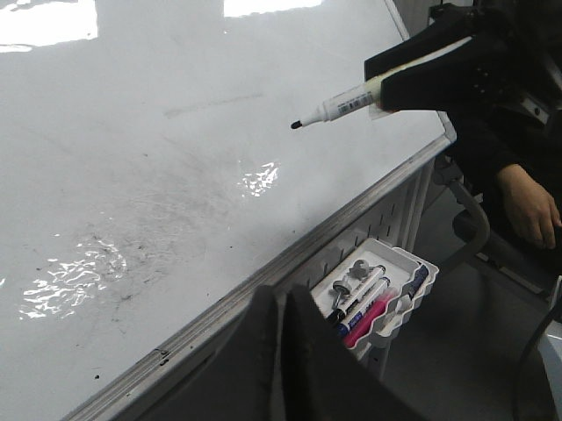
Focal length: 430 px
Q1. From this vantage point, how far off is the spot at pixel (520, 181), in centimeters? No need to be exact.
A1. The spot at pixel (520, 181) sits about 95 centimeters away.

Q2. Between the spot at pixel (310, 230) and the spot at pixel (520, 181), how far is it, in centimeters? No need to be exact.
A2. roughly 73 centimeters

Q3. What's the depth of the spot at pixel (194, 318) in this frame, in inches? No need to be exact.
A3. About 12 inches from the camera.

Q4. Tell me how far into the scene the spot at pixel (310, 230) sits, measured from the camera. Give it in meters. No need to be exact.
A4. I'd say 0.41 meters.

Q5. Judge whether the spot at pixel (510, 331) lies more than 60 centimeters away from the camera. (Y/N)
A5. Y

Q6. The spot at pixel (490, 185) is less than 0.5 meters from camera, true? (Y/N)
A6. N

